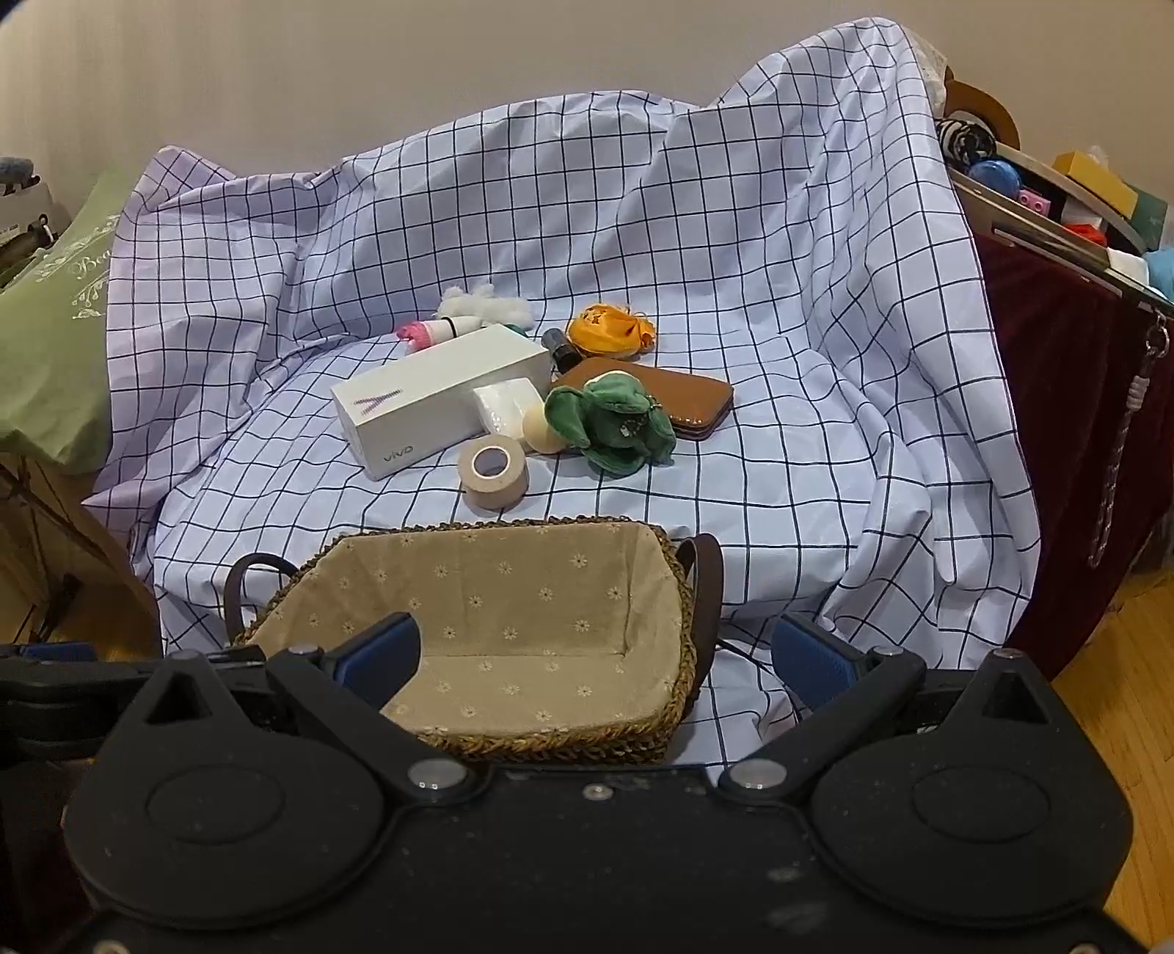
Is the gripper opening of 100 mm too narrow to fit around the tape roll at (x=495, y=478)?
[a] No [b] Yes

[a]

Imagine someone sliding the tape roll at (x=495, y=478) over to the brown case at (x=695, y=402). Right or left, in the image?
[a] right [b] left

[a]

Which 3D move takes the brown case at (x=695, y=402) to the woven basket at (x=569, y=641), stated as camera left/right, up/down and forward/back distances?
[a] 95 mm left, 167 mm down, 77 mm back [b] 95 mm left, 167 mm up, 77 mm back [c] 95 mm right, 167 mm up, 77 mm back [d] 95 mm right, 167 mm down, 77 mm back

[a]

